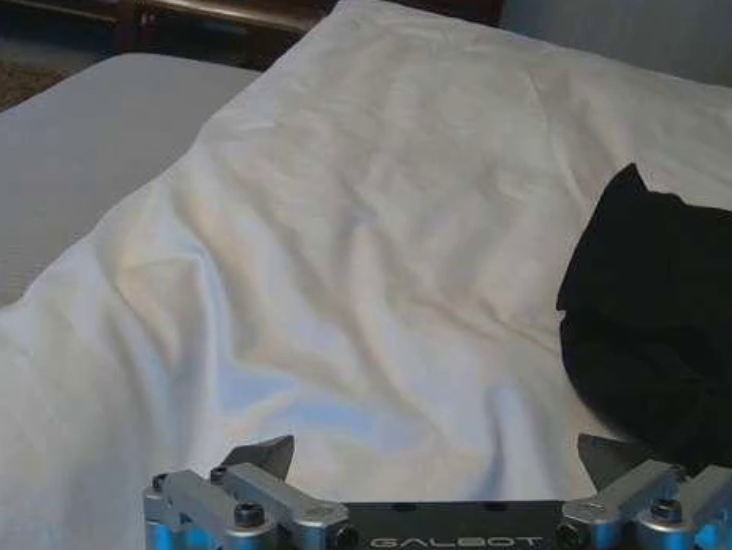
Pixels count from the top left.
Query: For this image, is the camera closer to the spot at x=73, y=15 or not, when compared with the spot at x=225, y=330?
Result: No.
Query: From the camera's point of view, is the spot at x=658, y=108 more than 2.3 m away?
Result: No.
Query: camera-to-spot at x=61, y=26 minus camera-to-spot at x=384, y=27?
Result: 1.94 m.
Query: Not the pixel distance, the real one: how far is the spot at x=658, y=108 from the spot at x=73, y=15?
Result: 2.57 m.
